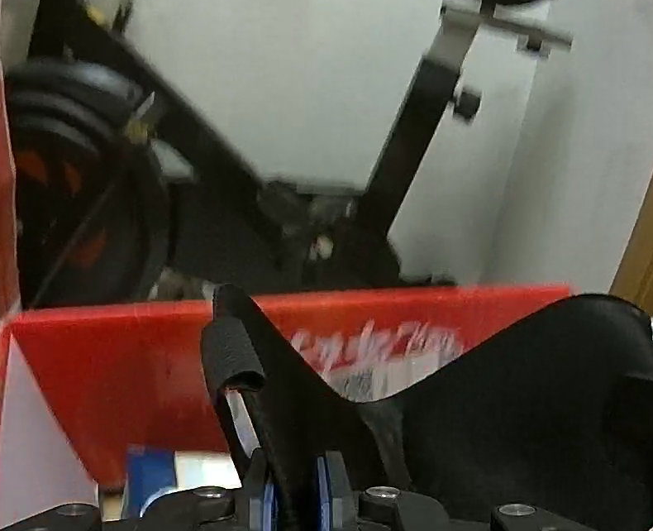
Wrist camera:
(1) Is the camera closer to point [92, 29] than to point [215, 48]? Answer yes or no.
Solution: Yes.
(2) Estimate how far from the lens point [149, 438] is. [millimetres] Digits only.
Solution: 294
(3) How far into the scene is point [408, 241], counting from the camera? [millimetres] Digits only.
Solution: 1341
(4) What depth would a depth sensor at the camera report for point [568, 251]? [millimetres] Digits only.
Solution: 979
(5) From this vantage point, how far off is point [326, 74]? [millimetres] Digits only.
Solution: 1154
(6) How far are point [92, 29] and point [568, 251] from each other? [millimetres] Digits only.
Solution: 835
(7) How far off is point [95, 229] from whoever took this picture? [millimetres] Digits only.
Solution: 999
